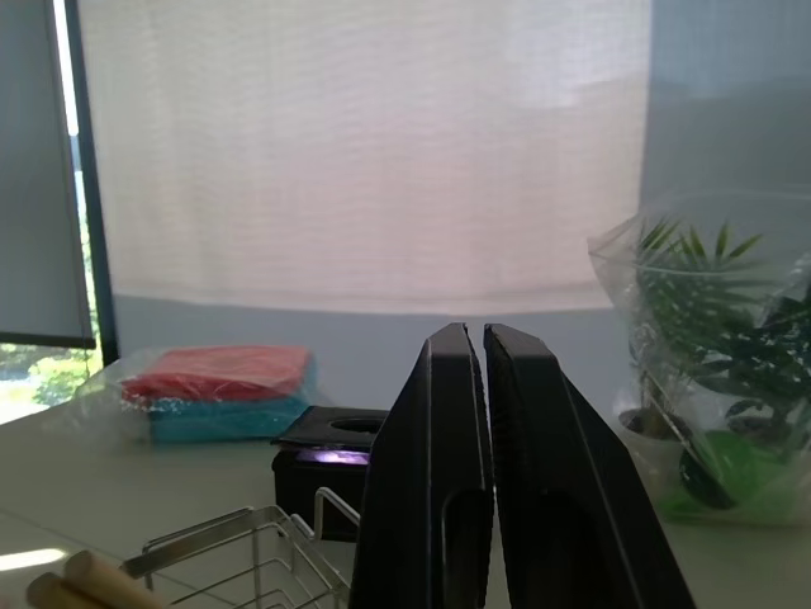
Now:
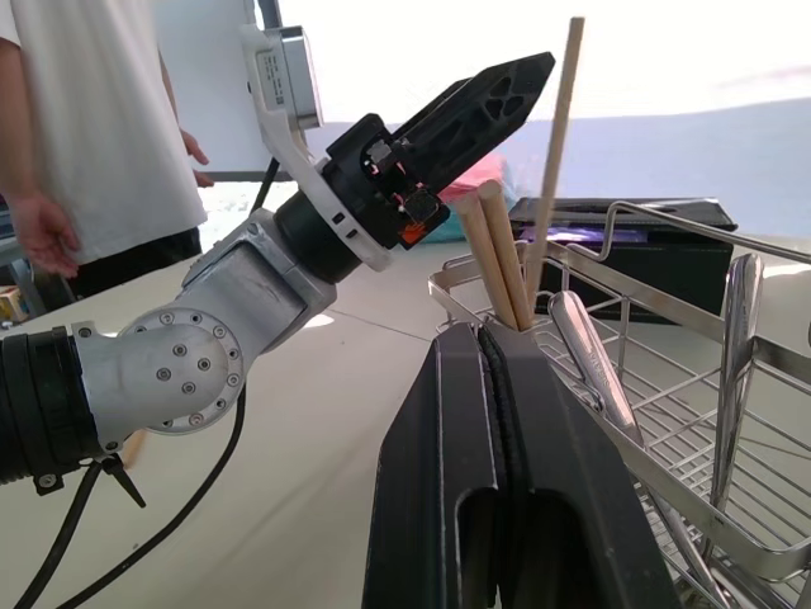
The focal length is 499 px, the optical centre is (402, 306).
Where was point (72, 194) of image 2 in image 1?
out of view
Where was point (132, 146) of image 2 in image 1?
out of view
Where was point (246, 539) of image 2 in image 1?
out of view
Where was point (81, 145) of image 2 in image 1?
out of view
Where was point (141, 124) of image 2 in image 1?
out of view
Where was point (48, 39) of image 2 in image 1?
out of view
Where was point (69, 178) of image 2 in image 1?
out of view
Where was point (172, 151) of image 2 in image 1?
out of view
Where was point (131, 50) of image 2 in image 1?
out of view
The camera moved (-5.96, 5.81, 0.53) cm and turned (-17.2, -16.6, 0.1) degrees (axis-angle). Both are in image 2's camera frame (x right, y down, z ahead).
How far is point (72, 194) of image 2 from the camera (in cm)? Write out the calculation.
Match in image 1: out of view, so can't triangulate
Depth by eye ≈ 94.6 cm
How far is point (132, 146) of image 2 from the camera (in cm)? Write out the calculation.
Match in image 1: out of view, so can't triangulate
Depth by eye ≈ 97.3 cm
